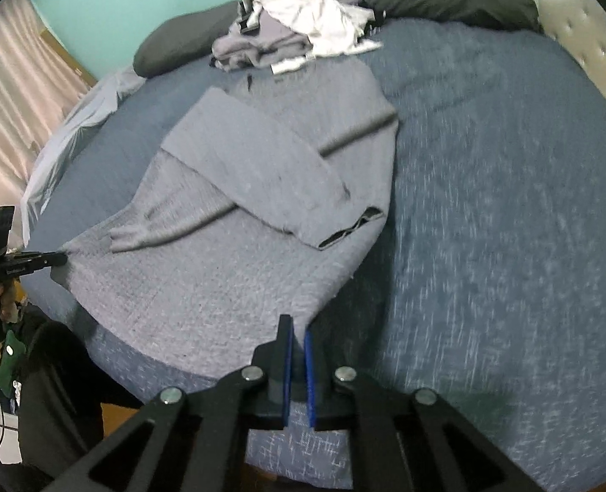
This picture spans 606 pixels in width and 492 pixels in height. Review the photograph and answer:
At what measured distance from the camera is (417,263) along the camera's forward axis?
0.24 m

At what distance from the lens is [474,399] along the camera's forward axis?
15.6 centimetres

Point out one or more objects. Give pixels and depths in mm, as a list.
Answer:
- sweater (255,202): 324 mm

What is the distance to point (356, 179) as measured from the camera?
31.6cm

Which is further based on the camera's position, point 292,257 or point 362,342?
point 292,257

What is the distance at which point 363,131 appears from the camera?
0.34 meters

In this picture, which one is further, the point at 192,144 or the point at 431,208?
the point at 192,144

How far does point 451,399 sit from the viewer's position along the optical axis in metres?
0.17

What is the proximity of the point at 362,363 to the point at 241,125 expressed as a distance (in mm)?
432

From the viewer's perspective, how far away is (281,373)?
0.273 feet

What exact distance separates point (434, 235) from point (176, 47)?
1.27m

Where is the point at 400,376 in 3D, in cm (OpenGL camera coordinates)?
(8.4, -11.1, -19.1)

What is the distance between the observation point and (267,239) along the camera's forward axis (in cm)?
30.6

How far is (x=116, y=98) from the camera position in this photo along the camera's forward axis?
935 mm

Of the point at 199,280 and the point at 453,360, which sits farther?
the point at 199,280

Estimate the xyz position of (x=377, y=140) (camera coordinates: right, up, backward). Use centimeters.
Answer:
(10.6, 15.1, -33.9)

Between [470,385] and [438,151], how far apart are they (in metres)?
0.29

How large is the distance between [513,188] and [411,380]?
0.27 meters
